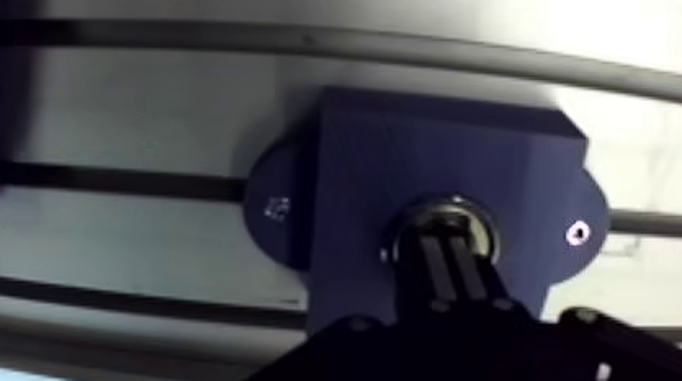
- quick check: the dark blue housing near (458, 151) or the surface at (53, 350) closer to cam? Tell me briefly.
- Closer: the dark blue housing near (458, 151)
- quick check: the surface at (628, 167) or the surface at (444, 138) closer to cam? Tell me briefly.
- Closer: the surface at (444, 138)
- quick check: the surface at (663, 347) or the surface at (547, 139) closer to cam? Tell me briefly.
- Closer: the surface at (663, 347)
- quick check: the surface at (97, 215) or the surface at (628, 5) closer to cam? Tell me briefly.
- Closer: the surface at (628, 5)
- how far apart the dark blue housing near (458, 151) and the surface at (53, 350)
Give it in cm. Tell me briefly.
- Around 17.6 centimetres.
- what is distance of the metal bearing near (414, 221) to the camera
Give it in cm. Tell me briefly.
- That's 17.2 centimetres.
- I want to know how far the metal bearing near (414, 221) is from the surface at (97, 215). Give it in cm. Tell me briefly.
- Best guess: 10.9 centimetres.
